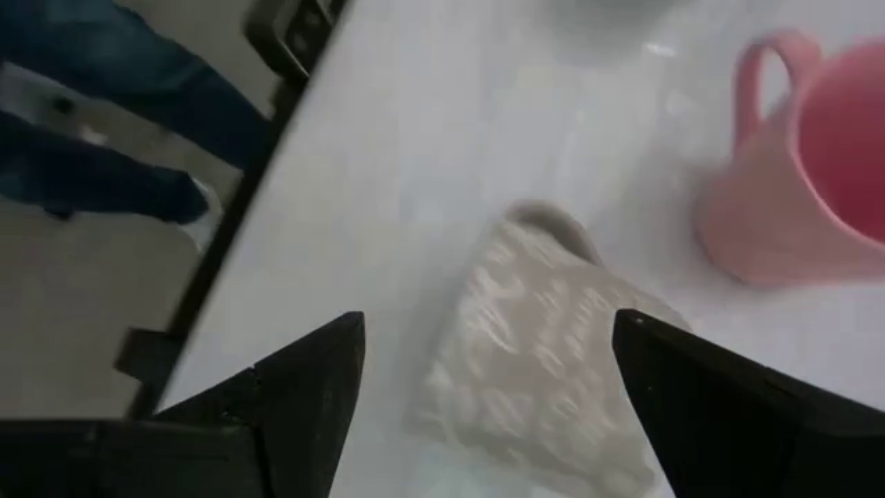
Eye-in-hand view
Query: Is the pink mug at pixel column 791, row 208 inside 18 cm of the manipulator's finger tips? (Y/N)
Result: Y
